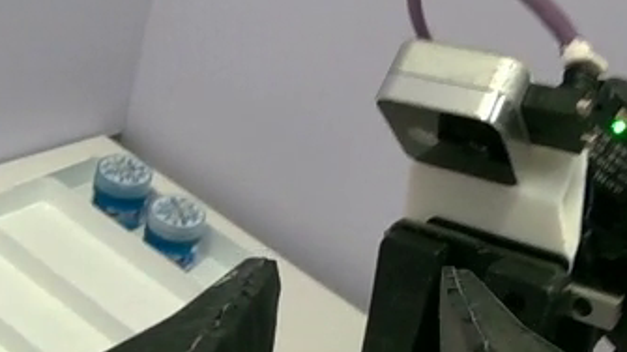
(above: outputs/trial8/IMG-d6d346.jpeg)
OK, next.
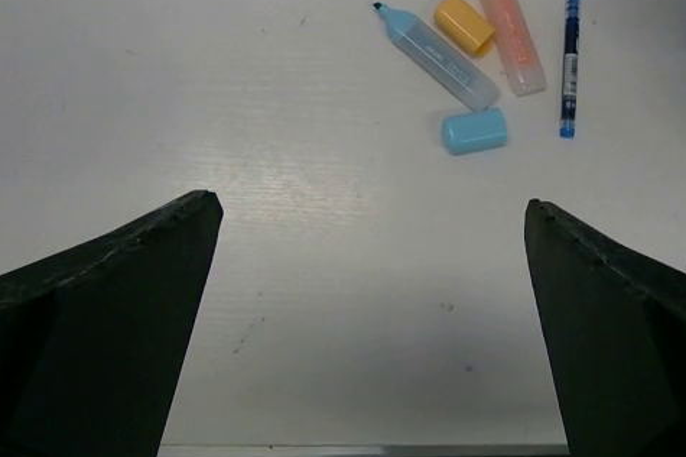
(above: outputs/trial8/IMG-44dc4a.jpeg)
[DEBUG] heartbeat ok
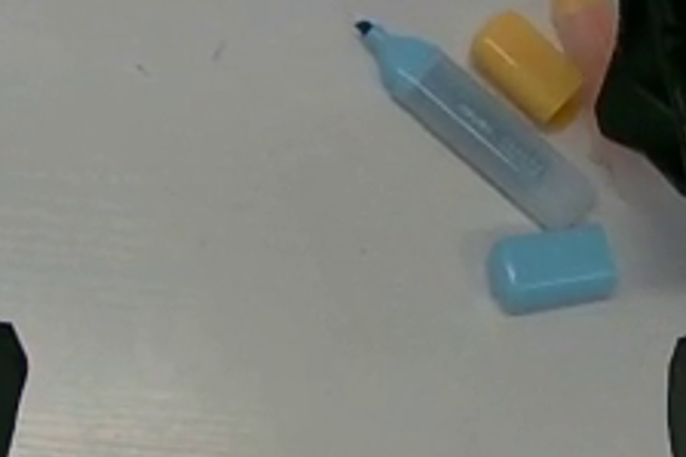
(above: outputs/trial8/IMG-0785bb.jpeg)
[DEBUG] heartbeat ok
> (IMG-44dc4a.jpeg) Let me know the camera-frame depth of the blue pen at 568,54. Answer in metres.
The distance between the camera and the blue pen at 568,54 comes out to 0.390 m.
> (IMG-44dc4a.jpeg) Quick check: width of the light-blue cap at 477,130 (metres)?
Side to side, the width of the light-blue cap at 477,130 is about 0.024 m.
